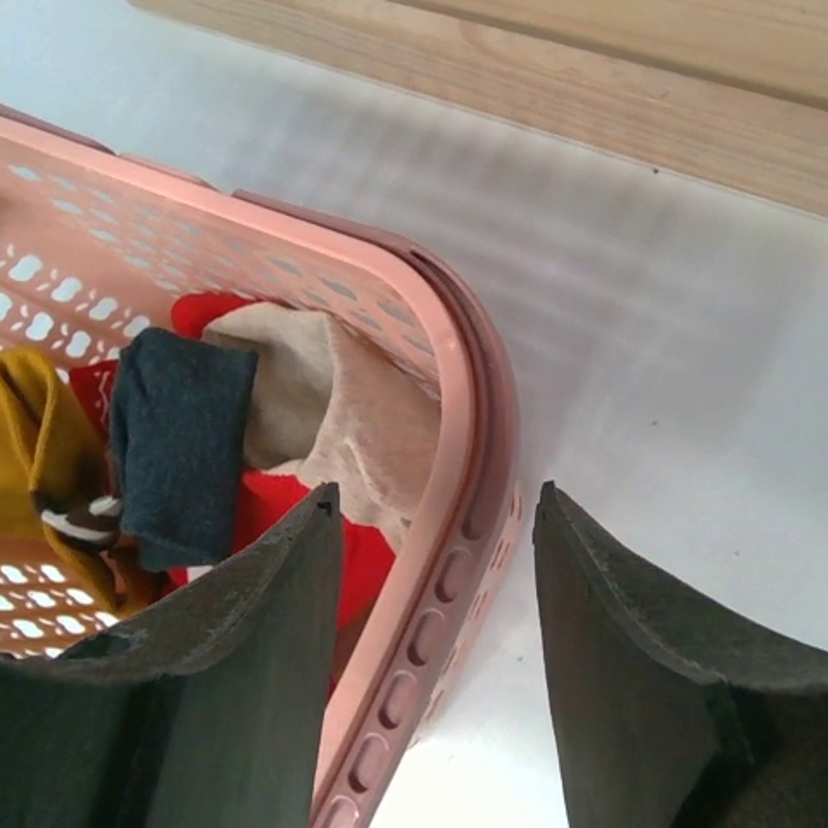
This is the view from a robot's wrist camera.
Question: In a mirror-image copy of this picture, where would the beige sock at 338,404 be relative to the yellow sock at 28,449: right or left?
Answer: left

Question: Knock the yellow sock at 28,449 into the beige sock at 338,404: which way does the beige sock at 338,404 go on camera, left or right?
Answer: right

